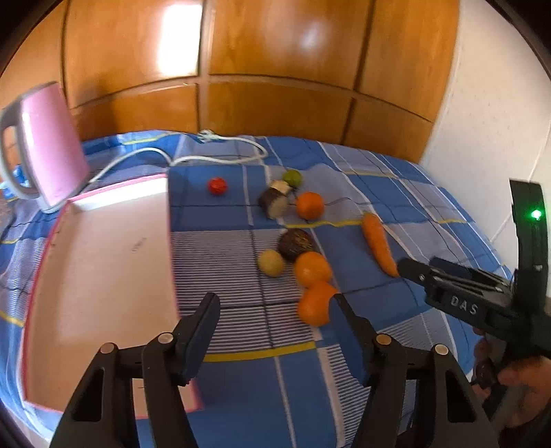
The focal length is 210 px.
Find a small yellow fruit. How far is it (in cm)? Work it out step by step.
Location: (270, 262)
Edges: (261, 253), (281, 274)
Size in the image = √((281 − 261)² + (274 − 253)²) = 29 px
Physical size ≈ 2.9 cm
Depth = focal length × physical size / size in the image = 210 × 2.9 / 29 = 21.0 cm
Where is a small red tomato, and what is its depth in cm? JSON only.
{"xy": [217, 185], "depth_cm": 29.4}
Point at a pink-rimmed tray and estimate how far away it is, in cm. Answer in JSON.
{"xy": [100, 261], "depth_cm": 18.7}
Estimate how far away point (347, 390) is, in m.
0.138
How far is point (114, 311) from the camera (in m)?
0.154
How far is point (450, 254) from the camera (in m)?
0.278
